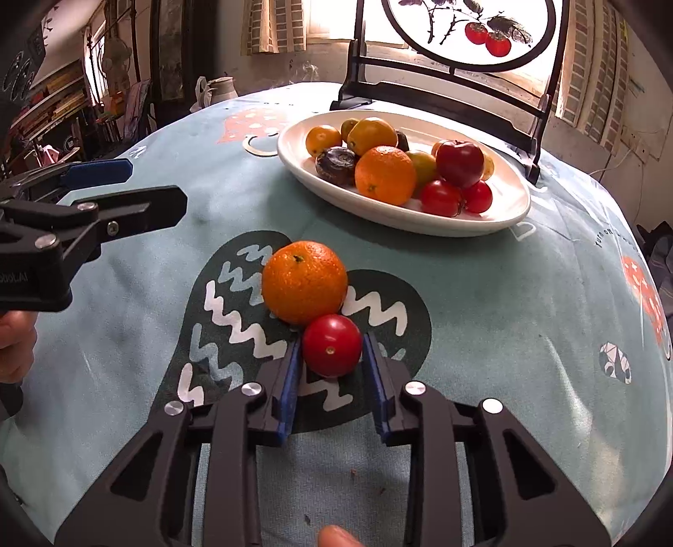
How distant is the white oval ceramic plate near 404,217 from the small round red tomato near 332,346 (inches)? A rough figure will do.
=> Approximately 3 inches
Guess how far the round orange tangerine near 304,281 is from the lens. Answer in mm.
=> Approximately 117 millimeters
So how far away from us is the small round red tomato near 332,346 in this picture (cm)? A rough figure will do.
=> Approximately 10 centimeters
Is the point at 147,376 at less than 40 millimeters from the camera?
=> No
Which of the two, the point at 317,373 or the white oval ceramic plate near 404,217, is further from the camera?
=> The white oval ceramic plate near 404,217
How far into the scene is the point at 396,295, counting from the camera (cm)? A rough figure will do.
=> Approximately 15 centimeters
